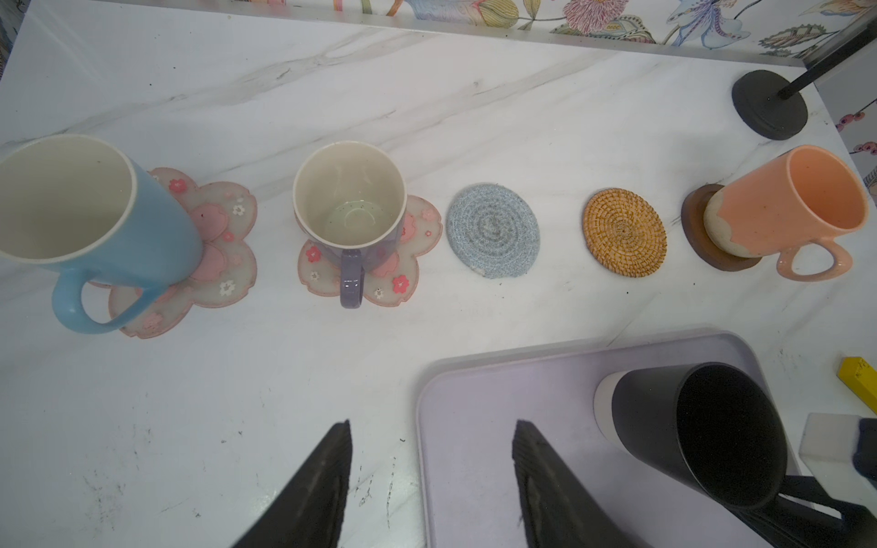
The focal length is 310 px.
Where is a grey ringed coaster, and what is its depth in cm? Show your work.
Pixel: (491, 225)
Edges: (489, 183), (495, 277)
Size in the image = sqrt((495 - 489)^2 + (277 - 183)^2) = 94 px
Physical size: about 10.4 cm
Depth = focal length * physical size / size in the image = 310 * 10.4 / 94 = 34.3 cm
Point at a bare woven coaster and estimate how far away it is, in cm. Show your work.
Pixel: (626, 236)
Edges: (624, 190), (624, 275)
Size in the image = 275 - 190 = 85 px
Physical size: about 10.5 cm
Depth = focal length * physical size / size in the image = 310 * 10.5 / 85 = 38.3 cm
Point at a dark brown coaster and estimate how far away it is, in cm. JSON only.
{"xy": [720, 259], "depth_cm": 37.3}
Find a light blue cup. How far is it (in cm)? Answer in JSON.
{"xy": [92, 221], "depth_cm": 24.0}
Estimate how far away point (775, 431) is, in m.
0.222
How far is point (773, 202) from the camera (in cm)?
30.8
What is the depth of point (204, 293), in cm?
28.3
